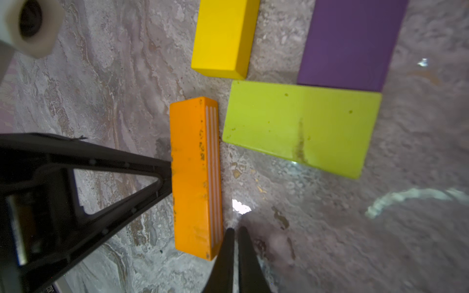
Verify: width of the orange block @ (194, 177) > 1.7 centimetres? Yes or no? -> Yes.
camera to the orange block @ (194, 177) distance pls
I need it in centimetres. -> It's roughly 9.6 centimetres from the lens.
